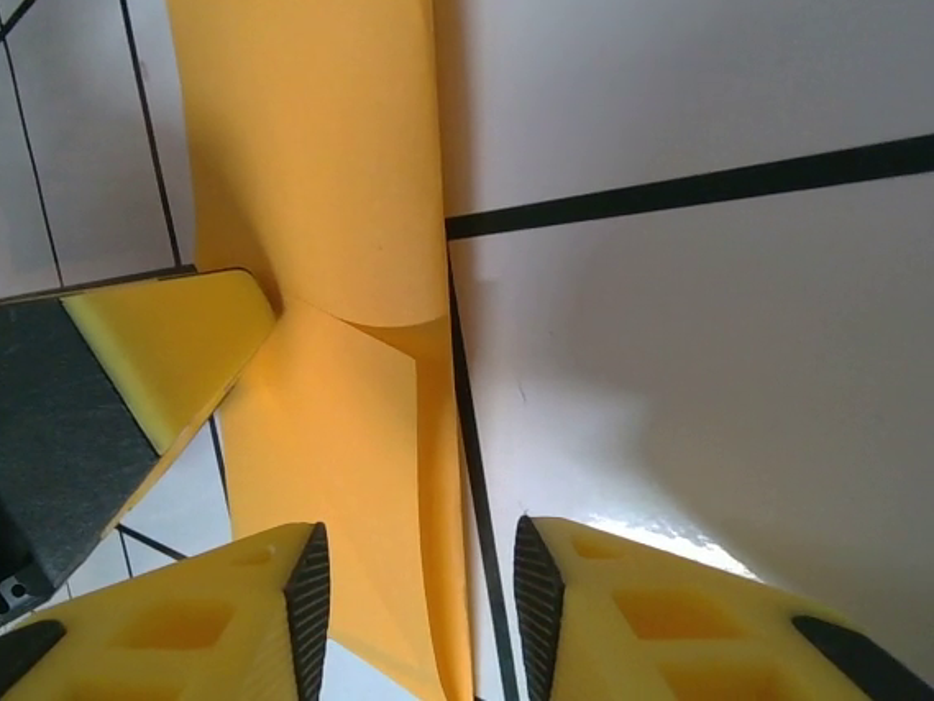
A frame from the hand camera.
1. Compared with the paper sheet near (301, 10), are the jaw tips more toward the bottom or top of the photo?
bottom
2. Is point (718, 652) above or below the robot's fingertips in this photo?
below
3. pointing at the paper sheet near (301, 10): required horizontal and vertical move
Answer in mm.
left: 24, up: 69
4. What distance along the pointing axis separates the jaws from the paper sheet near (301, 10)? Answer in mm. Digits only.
74
